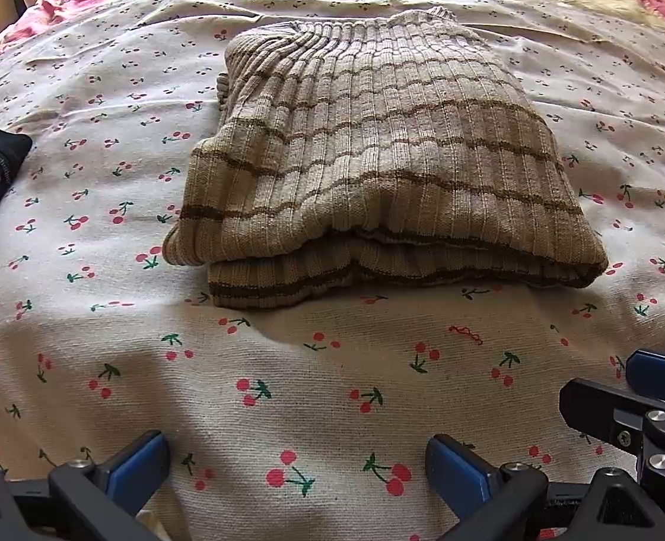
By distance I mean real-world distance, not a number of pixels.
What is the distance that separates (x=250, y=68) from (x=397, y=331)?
165mm

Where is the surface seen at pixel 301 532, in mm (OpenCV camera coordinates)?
(-9, 80, 119)

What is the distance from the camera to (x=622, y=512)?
0.068 m

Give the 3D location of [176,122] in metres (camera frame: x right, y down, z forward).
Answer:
(-0.104, -0.105, 0.282)

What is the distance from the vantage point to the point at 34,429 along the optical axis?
0.469 ft

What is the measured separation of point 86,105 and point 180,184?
16.1cm

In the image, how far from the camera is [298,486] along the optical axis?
0.127m

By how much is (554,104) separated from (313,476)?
12.57 inches

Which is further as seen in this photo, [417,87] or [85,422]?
[417,87]

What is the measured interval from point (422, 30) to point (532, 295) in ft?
0.732

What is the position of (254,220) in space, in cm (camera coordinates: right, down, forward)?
(-3.0, -2.0, 17.3)

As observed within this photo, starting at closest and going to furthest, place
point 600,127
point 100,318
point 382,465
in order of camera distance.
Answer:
point 382,465 < point 100,318 < point 600,127

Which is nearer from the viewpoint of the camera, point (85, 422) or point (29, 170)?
point (85, 422)

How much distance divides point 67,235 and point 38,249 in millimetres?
19

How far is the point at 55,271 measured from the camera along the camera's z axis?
18.2 centimetres

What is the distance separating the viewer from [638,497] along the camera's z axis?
6.7cm

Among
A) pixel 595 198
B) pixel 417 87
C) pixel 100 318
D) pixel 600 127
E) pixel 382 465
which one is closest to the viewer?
pixel 382 465

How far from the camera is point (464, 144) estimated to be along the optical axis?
0.180 metres

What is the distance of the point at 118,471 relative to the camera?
0.091 m

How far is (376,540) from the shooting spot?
0.119m

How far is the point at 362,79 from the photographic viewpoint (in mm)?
225

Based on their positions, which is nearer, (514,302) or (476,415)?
(476,415)

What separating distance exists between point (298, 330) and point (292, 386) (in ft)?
0.090
